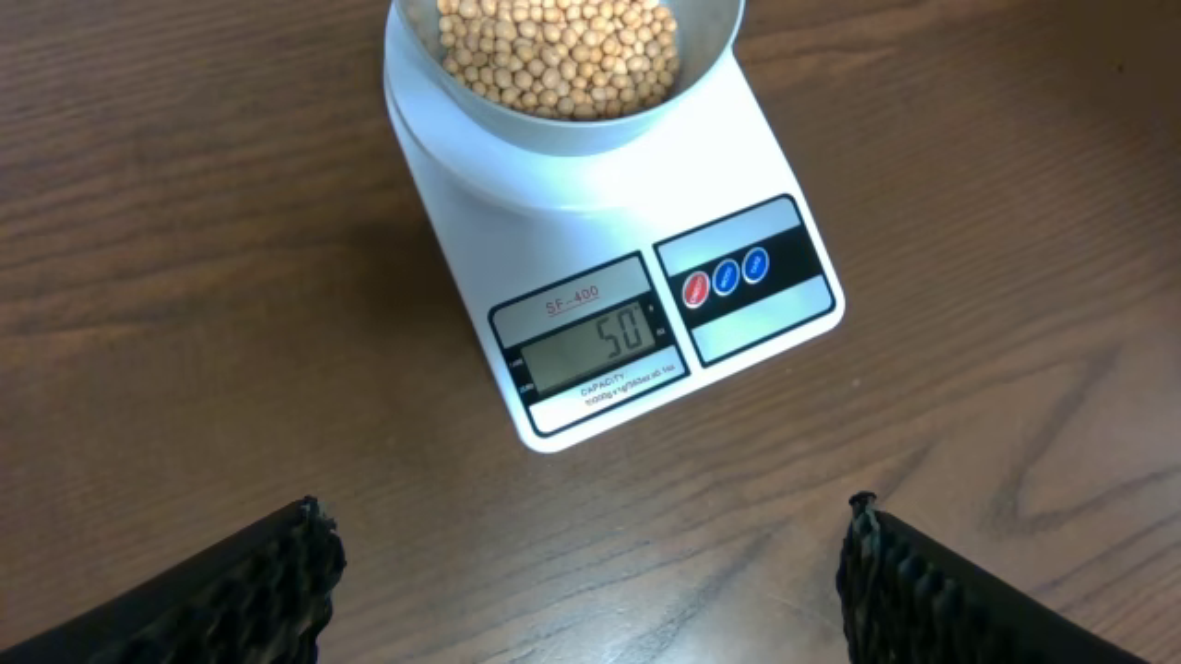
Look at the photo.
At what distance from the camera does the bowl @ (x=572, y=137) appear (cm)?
About 19.7 centimetres from the camera.
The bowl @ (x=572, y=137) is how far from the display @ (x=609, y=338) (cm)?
Close to 8.1 centimetres.
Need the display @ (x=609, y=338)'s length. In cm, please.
5.1 centimetres.
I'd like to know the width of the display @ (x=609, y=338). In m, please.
About 0.021 metres.
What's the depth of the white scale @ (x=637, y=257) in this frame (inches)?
It's about 9.7 inches away.
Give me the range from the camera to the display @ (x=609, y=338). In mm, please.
Maybe 242 millimetres.
